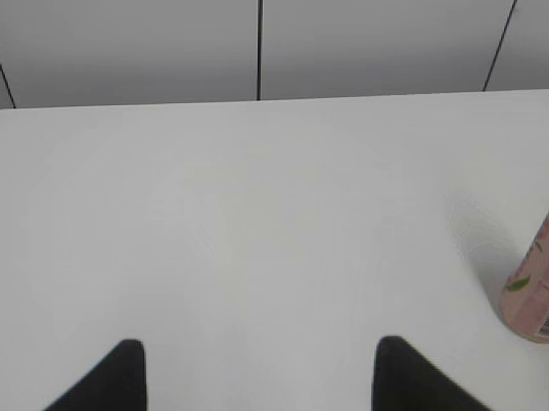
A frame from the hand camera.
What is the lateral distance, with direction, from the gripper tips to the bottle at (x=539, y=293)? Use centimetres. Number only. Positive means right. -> 21.7
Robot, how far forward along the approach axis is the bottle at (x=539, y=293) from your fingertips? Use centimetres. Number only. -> 24.5
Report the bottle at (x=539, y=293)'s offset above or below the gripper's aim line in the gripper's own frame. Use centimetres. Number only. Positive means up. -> -11.1
